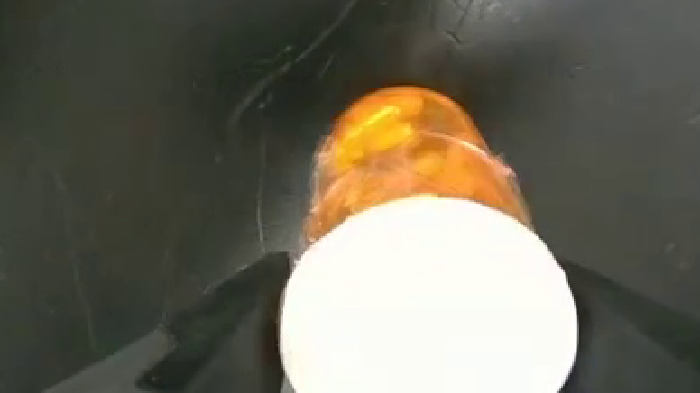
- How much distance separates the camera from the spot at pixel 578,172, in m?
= 0.144
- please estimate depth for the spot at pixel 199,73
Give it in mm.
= 137
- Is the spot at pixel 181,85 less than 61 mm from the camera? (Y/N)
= N.
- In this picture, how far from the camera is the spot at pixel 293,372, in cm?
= 8.5
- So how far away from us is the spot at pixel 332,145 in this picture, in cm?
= 12.8
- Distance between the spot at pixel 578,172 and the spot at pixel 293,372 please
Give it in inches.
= 3.7
